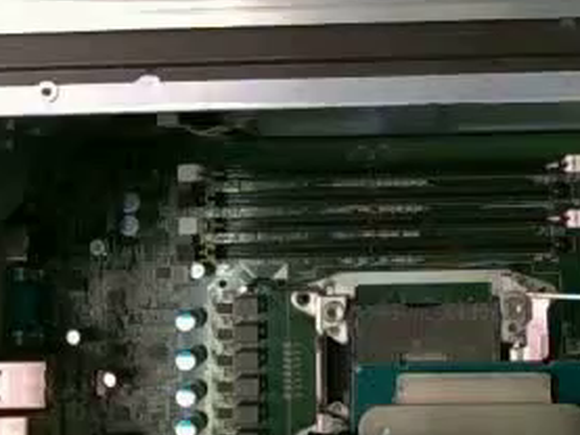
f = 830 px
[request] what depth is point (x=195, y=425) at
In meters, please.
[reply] 0.335 meters.
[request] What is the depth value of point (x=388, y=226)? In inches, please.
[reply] 12.8 inches.
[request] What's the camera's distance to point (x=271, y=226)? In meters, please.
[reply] 0.335 meters.
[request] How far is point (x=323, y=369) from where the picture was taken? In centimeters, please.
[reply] 32.8 centimeters.
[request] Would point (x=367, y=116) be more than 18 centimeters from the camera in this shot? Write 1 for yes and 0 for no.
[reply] 1
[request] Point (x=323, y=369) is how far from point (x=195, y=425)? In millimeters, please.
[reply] 53 millimeters.
